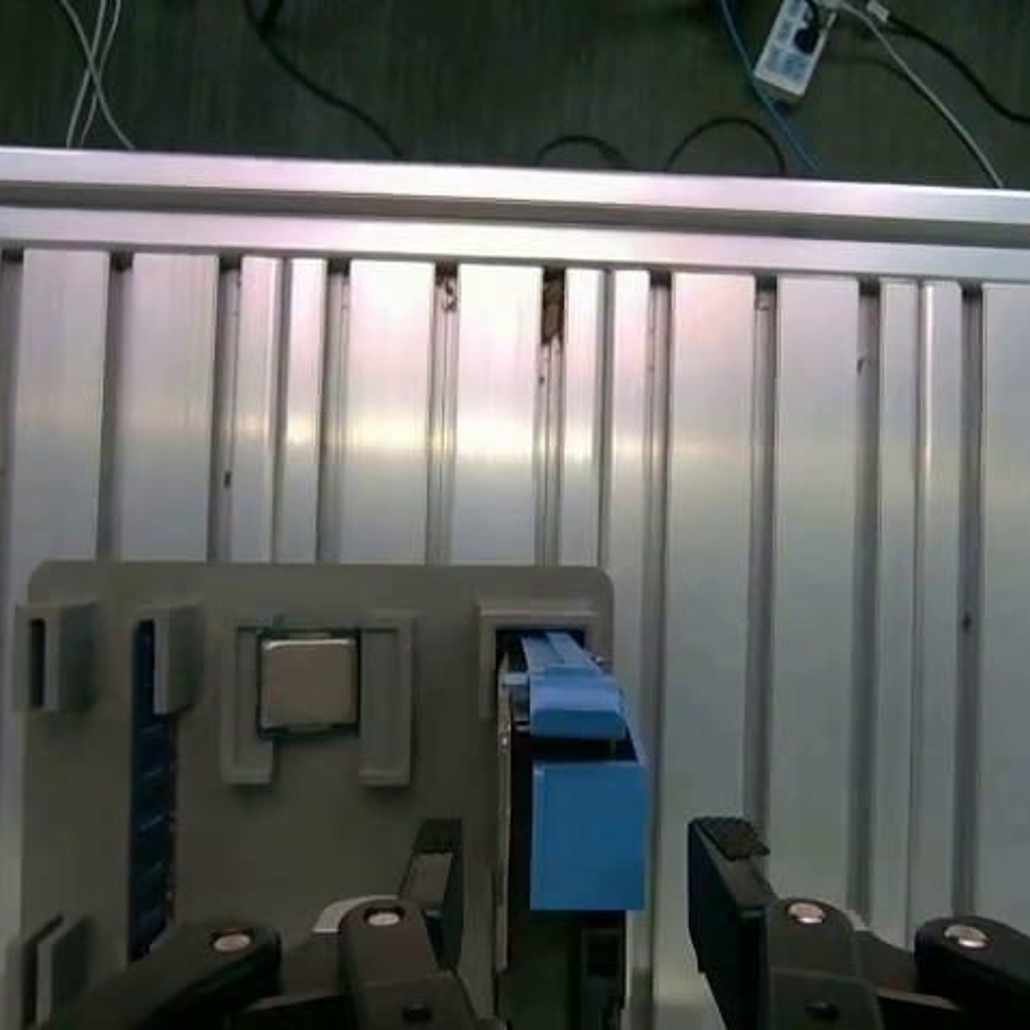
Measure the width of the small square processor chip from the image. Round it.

3 cm

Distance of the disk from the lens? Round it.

15 cm

